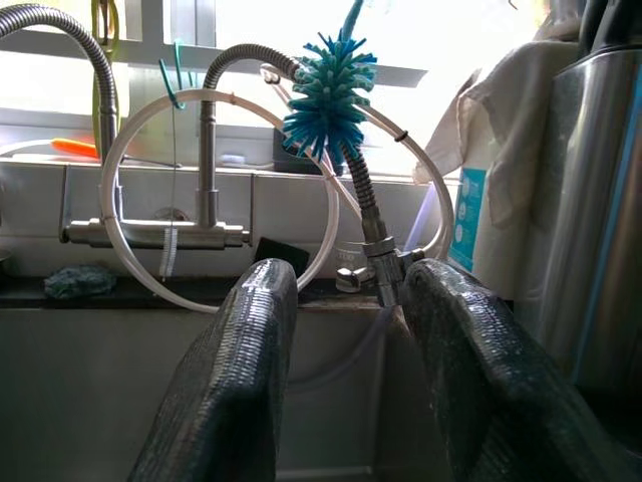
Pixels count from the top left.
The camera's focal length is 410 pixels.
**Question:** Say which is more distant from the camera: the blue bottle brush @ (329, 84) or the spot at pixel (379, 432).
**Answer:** spot at pixel (379, 432)

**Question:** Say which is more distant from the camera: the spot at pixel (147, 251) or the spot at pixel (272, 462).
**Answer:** spot at pixel (147, 251)

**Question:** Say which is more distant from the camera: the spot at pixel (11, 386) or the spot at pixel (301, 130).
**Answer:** spot at pixel (11, 386)

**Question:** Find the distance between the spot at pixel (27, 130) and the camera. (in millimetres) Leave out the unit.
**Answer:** 474

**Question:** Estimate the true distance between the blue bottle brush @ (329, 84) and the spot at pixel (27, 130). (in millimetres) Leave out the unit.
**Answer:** 416

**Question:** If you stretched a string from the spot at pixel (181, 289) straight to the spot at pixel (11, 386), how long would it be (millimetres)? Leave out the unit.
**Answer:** 202

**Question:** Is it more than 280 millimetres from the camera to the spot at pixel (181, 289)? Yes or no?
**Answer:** Yes.

